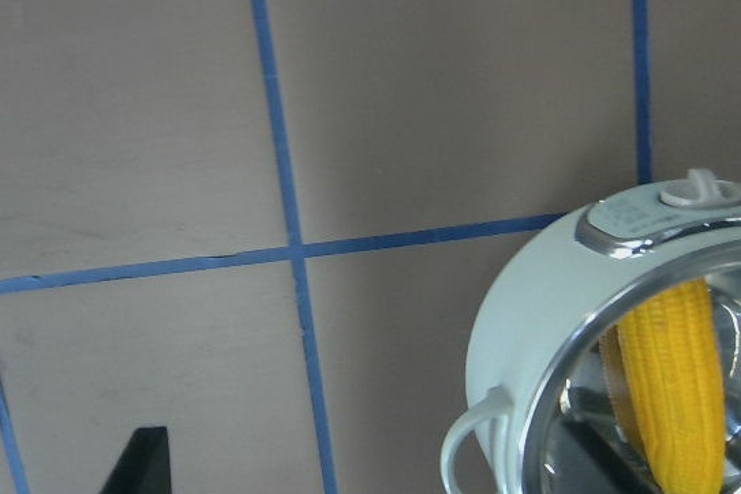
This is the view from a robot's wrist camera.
Q: how far forward must the claw go to be level with the corn at pixel 669,352
Answer in cm.
A: About 17.9 centimetres
Q: Figure out whether the corn at pixel 669,352 lies left or right of the hand.
A: Right
